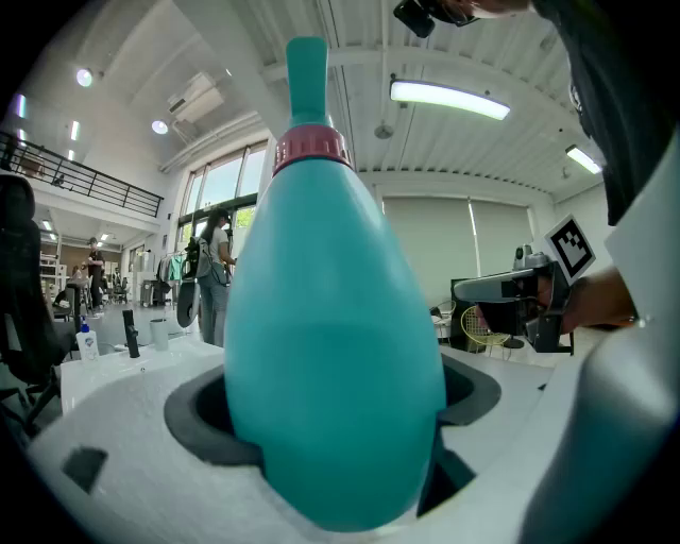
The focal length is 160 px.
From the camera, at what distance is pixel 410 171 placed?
239.1 centimetres

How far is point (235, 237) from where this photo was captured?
3.352 metres

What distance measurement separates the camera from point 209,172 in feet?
12.050

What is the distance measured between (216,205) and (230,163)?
1.424 metres

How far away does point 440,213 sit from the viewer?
2530 mm

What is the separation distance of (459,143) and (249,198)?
4.031m

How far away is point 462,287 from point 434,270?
282.6 centimetres

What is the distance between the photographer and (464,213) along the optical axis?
2458mm

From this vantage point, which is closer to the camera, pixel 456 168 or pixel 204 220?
pixel 456 168

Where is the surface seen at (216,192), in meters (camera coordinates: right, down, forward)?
(-3.446, -2.193, 3.527)

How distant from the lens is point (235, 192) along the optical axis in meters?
3.345

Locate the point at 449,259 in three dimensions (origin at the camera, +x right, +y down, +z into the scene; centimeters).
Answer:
(194.2, -21.3, 252.8)

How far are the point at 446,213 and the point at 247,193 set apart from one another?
14.322ft

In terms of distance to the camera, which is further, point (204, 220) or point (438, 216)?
point (204, 220)

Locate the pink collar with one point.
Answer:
(310, 148)

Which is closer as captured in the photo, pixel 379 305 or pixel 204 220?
pixel 379 305

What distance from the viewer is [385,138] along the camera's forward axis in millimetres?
1363

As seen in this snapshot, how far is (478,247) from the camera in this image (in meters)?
2.418

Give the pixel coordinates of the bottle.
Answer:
[335, 352]
